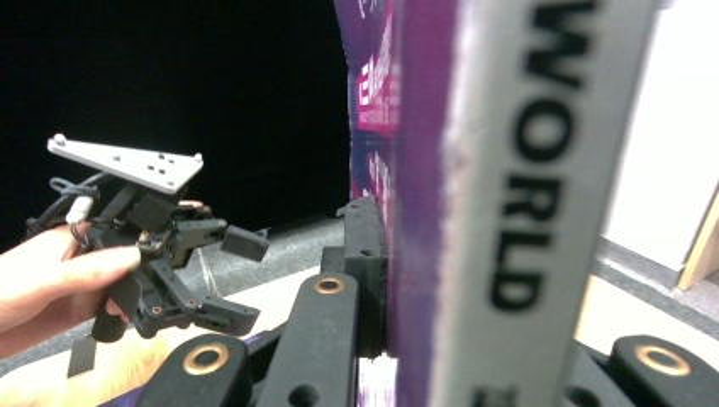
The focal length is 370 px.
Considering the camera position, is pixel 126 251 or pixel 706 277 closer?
pixel 126 251

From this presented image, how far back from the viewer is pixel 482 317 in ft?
0.127

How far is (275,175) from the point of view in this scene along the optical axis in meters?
1.385

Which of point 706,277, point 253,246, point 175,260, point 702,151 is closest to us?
point 175,260

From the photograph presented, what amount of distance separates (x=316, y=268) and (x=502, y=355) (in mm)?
442

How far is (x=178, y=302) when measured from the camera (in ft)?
0.755

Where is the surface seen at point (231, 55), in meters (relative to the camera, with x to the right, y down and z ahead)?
(-0.386, -0.452, 1.119)

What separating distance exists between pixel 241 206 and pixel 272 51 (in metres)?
0.553

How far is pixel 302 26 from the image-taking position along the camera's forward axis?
1.195m

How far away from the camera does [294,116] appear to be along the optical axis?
4.335ft

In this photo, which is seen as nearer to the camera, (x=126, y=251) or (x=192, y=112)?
(x=126, y=251)

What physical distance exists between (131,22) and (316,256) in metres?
0.931

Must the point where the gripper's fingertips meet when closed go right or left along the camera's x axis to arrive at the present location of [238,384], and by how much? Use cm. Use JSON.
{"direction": "left", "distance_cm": 2.6}

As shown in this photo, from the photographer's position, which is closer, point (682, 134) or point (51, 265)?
point (51, 265)

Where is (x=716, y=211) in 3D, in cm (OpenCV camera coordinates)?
(111.0, 2.4, 113.5)

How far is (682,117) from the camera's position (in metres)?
1.144

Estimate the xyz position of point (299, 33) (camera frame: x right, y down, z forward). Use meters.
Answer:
(-0.192, -0.557, 1.200)

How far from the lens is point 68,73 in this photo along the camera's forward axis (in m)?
0.934

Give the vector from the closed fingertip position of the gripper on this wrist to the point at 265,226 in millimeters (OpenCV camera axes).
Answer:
(-373, 84, 1337)

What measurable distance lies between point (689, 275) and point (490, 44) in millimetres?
1661

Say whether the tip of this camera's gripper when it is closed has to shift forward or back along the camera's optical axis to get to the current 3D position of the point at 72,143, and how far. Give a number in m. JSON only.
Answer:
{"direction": "forward", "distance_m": 0.105}

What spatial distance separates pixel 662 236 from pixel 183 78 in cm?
166.4

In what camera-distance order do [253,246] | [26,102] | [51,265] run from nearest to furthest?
[51,265]
[253,246]
[26,102]

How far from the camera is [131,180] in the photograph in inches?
9.37

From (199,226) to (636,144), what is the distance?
1.484 m

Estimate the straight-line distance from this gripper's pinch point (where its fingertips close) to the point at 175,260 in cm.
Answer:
24.3

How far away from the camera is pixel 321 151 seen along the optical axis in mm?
1445
